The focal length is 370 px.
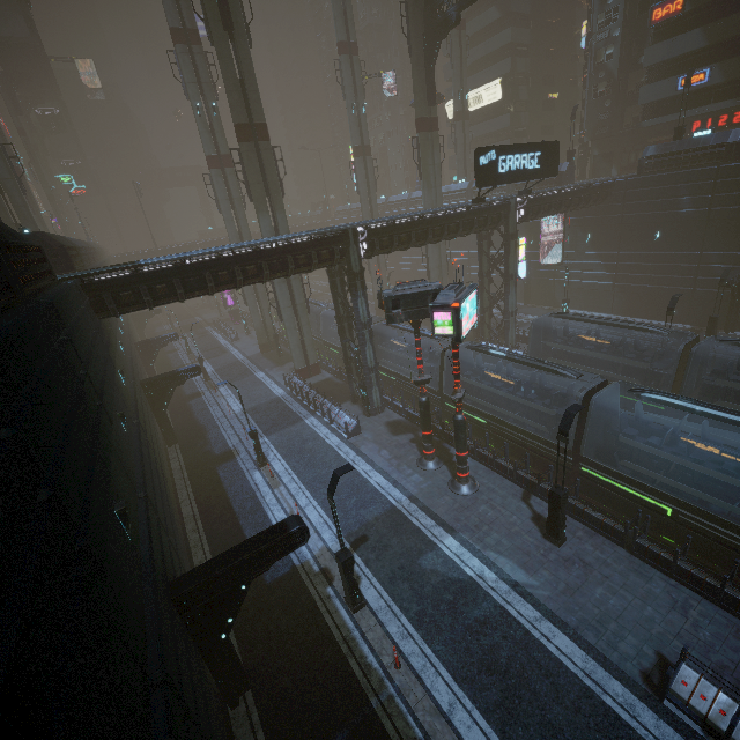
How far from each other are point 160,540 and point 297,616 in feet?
18.8

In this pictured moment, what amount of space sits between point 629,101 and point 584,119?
4.18m

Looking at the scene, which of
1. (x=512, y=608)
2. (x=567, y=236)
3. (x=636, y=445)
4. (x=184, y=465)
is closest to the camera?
(x=512, y=608)

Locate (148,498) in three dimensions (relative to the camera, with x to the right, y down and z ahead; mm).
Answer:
(-6826, 3974, 11406)

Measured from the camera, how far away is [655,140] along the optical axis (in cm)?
3859

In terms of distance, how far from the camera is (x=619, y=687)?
1005 centimetres

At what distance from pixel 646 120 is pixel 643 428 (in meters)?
38.0

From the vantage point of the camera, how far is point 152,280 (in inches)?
620

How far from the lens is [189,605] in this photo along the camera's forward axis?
922cm

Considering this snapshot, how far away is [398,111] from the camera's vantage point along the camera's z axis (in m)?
69.8

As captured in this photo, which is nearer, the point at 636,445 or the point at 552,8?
the point at 636,445

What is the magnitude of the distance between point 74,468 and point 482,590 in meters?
12.8

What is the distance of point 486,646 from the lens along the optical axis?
1141cm

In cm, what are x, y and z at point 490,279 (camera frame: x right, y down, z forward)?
(1021, -767, 3127)

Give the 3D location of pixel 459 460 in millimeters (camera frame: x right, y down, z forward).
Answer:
(4132, 4186, 17062)

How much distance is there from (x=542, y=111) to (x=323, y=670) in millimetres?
67109

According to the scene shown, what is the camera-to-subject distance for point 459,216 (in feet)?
77.7

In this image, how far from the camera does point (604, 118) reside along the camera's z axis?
40.1m

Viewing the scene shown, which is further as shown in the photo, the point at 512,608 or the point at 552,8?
the point at 552,8

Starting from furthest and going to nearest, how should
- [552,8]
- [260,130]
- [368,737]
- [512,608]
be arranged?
[552,8] > [260,130] > [512,608] > [368,737]

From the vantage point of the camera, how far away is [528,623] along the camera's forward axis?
11828mm

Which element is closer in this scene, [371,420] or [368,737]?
[368,737]

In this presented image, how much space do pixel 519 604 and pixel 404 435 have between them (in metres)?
11.2
